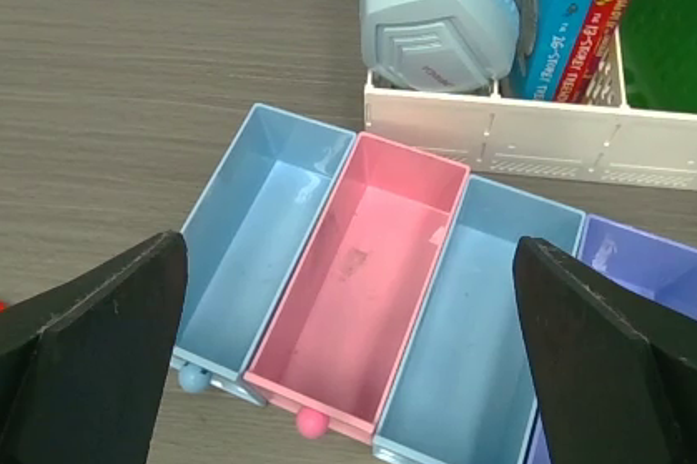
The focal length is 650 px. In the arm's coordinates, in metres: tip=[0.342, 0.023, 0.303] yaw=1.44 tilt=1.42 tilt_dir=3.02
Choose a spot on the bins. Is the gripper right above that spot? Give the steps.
Bins: at (363, 290)
Where the gripper would land: (363, 422)
Offset right in the image ≈ -0.002 m
Offset up in the image ≈ 0.097 m
Image right, in the arm's axes = (cos(yaw), sin(yaw)) = (cos(1.44), sin(1.44)) = (0.130, 0.991)
Image up, in the arm's axes = (-sin(yaw), cos(yaw)) = (-0.991, 0.130)
Move = offset right · image right + offset up · image up = -0.002 · (0.130, 0.991) + 0.097 · (-0.991, 0.130) = (-0.096, 0.011) m
Target = tip + move = (0.342, 0.023) + (-0.096, 0.011) = (0.246, 0.034) m
Distance to move = √((-0.096)² + 0.011²) = 0.097 m
Lined up (within 0.02 m)? 0.097 ≥ 0.02, so no
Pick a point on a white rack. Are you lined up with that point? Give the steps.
White rack: at (622, 132)
Where the gripper would land: (363, 422)
Offset right in the image ≈ 0.169 m
Offset up in the image ≈ 0.181 m
Image right, in the arm's axes = (cos(yaw), sin(yaw)) = (cos(1.44), sin(1.44)) = (0.130, 0.991)
Image up, in the arm's axes = (-sin(yaw), cos(yaw)) = (-0.991, 0.130)
Move = offset right · image right + offset up · image up = 0.169 · (0.130, 0.991) + 0.181 · (-0.991, 0.130) = (-0.157, 0.191) m
Target = tip + move = (0.342, 0.023) + (-0.157, 0.191) = (0.185, 0.214) m
Distance to move = √((-0.157)² + 0.191²) = 0.247 m
Lined up (within 0.02 m)? 0.247 ≥ 0.02, so no
